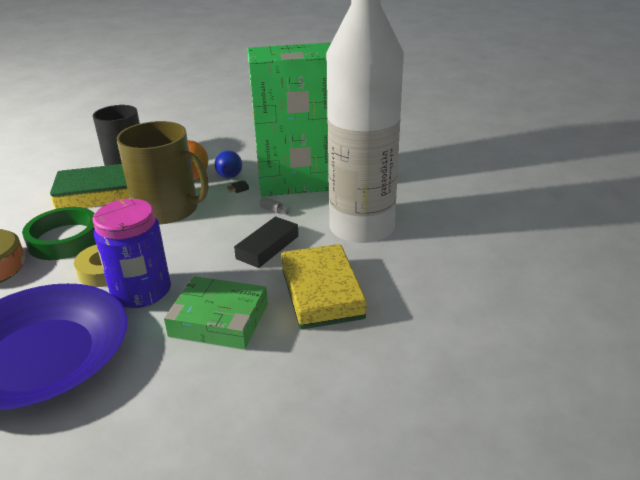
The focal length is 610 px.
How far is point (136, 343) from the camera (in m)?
0.645
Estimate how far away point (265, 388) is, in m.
0.588
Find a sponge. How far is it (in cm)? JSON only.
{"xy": [89, 186], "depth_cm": 87.5}
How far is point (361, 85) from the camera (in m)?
0.678
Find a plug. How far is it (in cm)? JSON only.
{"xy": [274, 206], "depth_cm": 85.3}
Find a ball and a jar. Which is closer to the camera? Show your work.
Ball: at (228, 164), depth ≈ 92.2 cm
Jar: at (132, 252), depth ≈ 64.7 cm
Compare the depths: 64.7 < 92.2
Answer: jar
